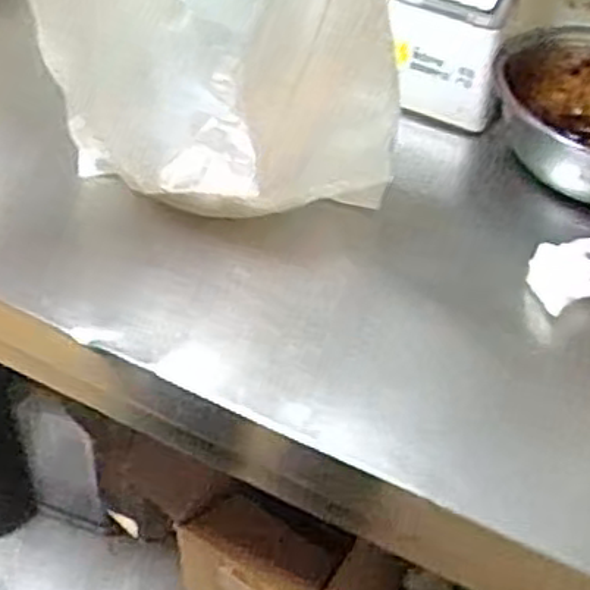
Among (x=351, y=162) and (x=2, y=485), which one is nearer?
(x=351, y=162)

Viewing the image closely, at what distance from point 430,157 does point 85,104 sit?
27.0 cm

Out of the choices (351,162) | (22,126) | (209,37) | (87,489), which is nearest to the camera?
(209,37)

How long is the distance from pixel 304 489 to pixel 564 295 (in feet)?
0.65

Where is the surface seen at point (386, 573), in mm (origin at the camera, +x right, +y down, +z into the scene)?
(72, 217, 730)

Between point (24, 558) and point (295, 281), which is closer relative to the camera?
point (295, 281)

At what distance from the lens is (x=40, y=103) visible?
2.556ft

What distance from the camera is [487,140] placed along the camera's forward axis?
2.321 feet

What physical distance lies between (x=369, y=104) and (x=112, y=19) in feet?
0.47

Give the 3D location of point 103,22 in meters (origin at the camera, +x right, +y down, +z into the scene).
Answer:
(-0.100, -0.142, 0.492)

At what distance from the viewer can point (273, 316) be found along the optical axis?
0.54 meters

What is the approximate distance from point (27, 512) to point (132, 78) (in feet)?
2.38

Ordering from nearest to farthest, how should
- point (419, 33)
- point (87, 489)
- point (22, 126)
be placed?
point (419, 33) → point (22, 126) → point (87, 489)

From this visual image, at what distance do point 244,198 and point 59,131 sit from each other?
302 mm

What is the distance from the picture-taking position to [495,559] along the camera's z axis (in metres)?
0.46

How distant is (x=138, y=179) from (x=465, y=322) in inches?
8.32

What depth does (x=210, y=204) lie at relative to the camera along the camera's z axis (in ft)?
1.88

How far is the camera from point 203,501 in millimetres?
823

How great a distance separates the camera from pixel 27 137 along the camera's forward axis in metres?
0.78

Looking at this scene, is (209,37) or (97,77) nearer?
(209,37)

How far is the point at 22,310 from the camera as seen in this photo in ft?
1.71

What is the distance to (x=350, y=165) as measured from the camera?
0.55 m

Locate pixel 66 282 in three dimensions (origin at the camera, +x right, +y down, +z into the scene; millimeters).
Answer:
(-133, -7, 551)
